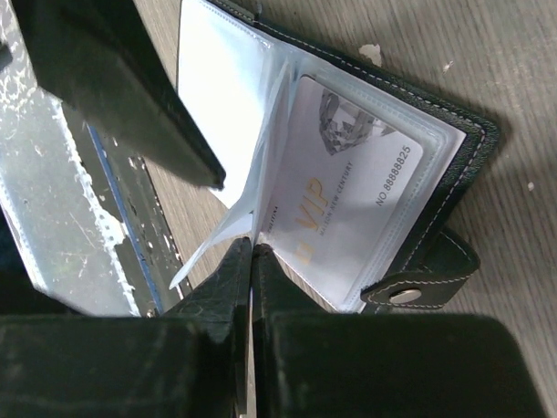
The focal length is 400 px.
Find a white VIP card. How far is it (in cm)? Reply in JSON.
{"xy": [348, 162], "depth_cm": 14.2}
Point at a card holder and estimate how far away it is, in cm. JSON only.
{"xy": [434, 276], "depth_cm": 12.5}
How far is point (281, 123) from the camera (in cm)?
15.3
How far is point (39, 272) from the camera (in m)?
0.63
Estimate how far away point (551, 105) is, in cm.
10.9
